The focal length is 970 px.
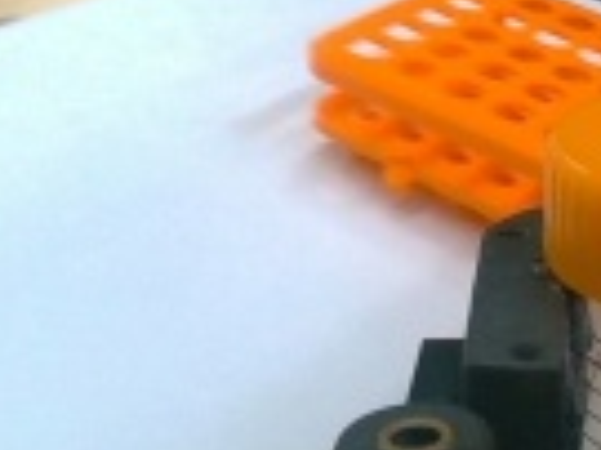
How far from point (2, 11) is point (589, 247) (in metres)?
0.502

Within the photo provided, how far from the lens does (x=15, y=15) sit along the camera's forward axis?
0.542 metres

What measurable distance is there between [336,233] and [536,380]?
0.291 metres

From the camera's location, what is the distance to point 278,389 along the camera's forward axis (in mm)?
307

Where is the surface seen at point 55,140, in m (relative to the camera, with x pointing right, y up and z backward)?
(-0.092, 0.032, -0.417)

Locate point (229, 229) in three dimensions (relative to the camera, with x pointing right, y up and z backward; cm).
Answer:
(-2.4, -0.2, -37.3)

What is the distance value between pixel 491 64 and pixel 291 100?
103mm

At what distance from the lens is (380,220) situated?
0.376m

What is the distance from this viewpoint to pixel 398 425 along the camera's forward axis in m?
0.077

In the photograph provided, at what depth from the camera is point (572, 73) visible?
0.379 meters

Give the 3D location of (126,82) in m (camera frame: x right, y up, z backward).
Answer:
(-0.071, 0.061, -0.455)

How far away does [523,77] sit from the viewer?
0.370 meters

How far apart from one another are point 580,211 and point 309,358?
23.6 centimetres

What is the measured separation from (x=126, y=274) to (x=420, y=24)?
0.513 ft

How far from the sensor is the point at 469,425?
0.247 feet

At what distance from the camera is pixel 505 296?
0.298 feet

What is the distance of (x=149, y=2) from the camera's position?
0.520 metres
